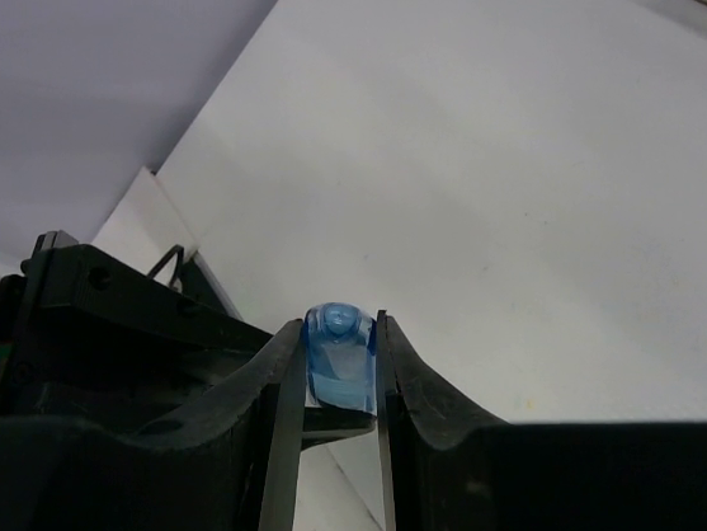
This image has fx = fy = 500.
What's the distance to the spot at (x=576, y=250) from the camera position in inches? Looks like 13.1 inches.
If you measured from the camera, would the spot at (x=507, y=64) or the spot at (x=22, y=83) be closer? That's the spot at (x=507, y=64).
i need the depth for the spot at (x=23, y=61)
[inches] Roughly 20.5 inches.
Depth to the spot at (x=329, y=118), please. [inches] I'd estimate 19.3 inches.
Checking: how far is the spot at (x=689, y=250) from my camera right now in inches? Depth: 11.6 inches.
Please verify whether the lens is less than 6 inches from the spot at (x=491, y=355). No
